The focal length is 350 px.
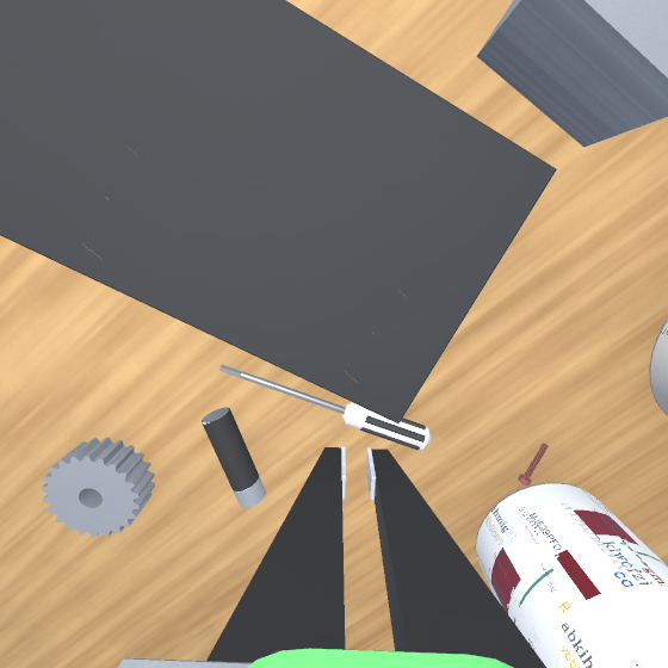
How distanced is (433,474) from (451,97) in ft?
0.583

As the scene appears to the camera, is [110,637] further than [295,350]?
Yes

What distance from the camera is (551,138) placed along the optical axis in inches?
5.85

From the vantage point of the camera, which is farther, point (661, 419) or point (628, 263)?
point (661, 419)

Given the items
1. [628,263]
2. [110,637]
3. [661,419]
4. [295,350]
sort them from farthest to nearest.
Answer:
[110,637]
[661,419]
[628,263]
[295,350]

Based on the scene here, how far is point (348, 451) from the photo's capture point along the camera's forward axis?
0.607 ft

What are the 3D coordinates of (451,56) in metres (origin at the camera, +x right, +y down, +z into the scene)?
(0.047, -0.110, 0.141)

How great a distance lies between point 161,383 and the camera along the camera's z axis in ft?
0.571

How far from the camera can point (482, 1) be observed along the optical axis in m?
0.136

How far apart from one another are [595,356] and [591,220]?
0.065 meters

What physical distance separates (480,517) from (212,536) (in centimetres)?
14.9

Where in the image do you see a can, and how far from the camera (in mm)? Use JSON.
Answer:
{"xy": [575, 580], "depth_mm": 140}

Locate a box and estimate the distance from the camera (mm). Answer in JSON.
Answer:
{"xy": [257, 181], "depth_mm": 121}

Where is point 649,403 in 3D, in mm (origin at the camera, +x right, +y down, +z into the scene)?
(161, 36, 181)

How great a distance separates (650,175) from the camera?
15.3cm

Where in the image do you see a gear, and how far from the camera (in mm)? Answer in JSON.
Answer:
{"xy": [104, 475], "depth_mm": 168}

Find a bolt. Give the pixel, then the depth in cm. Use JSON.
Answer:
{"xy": [532, 465], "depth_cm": 18.4}

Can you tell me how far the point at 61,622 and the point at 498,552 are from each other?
255 mm

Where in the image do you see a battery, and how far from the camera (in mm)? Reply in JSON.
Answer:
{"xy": [234, 457], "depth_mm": 170}

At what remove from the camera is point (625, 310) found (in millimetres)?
168

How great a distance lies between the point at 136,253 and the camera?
0.127 meters

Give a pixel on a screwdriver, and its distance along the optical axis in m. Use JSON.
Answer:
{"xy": [354, 415], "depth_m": 0.166}

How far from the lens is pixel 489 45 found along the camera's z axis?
13.2 cm
